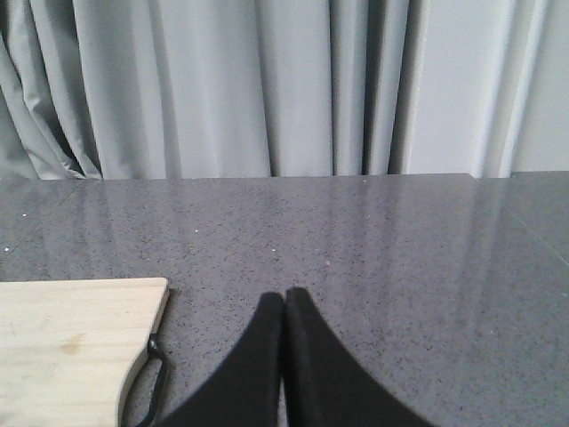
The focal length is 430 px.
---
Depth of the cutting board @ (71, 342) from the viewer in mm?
381 mm.

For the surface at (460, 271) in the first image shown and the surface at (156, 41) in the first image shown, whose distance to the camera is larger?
The surface at (156, 41) in the first image shown.

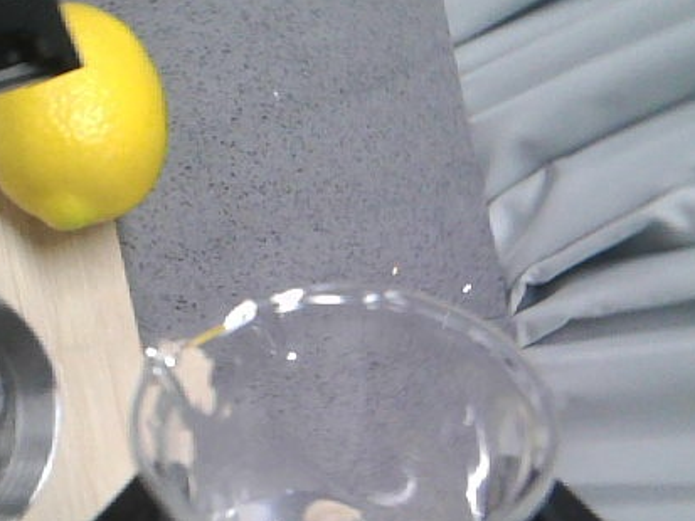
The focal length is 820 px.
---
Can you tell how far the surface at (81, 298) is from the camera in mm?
331 mm.

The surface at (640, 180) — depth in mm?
521 mm.

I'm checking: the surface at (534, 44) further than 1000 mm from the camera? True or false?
False.

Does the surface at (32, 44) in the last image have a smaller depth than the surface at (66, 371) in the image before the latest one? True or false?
True.

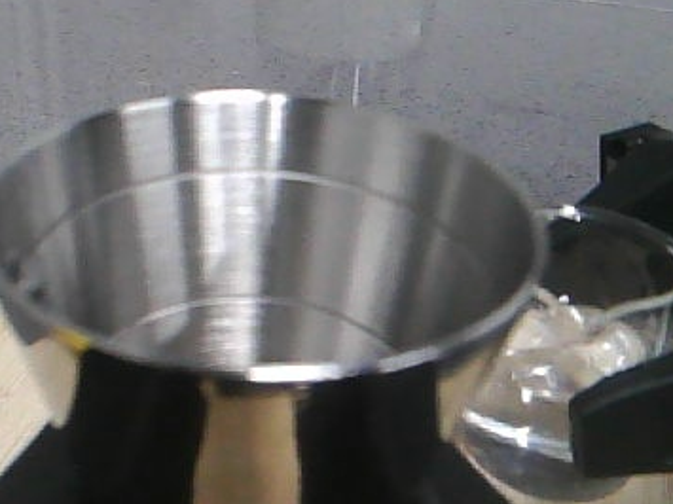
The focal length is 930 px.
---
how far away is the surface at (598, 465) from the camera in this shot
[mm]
223 mm.

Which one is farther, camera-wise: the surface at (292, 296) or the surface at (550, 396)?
The surface at (550, 396).

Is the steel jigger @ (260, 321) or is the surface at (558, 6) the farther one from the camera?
The surface at (558, 6).

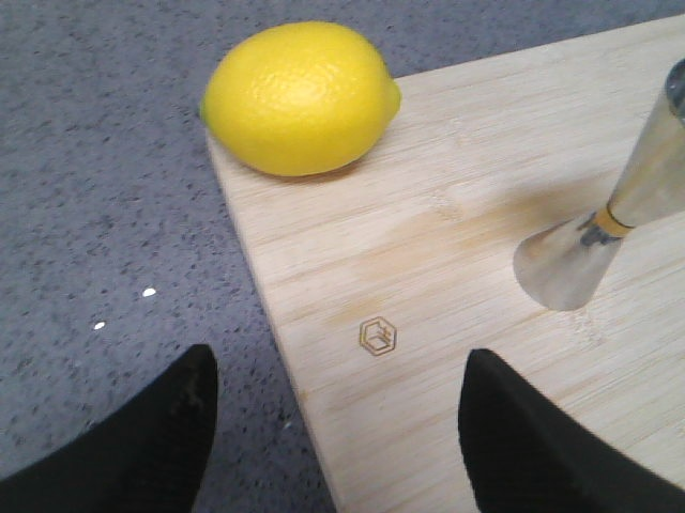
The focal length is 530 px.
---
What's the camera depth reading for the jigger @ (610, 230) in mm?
213 mm.

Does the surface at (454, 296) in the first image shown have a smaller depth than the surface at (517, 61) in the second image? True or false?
True.

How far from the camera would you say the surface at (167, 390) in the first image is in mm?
355 mm.

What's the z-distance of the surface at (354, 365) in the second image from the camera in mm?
137 mm.

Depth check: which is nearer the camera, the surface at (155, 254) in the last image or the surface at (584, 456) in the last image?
The surface at (584, 456) in the last image.

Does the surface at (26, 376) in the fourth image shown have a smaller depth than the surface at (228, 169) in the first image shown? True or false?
True.

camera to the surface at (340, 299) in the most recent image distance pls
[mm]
235 mm.

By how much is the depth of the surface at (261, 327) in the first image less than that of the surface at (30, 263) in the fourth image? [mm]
149 mm.

